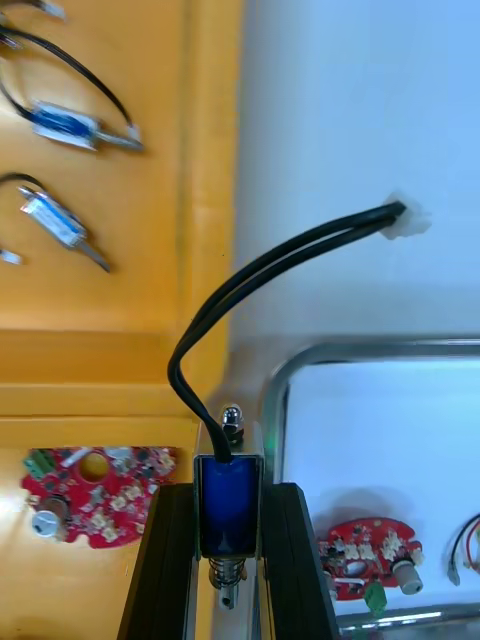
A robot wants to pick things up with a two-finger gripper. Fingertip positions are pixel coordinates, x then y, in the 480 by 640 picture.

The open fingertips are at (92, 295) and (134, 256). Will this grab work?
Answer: No

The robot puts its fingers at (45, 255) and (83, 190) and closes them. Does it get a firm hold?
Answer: Yes

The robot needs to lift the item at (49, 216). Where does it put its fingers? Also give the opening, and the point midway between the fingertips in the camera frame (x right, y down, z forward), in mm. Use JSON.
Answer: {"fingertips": [[45, 250], [93, 205]], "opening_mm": 36, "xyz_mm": [-87, -45, 212]}

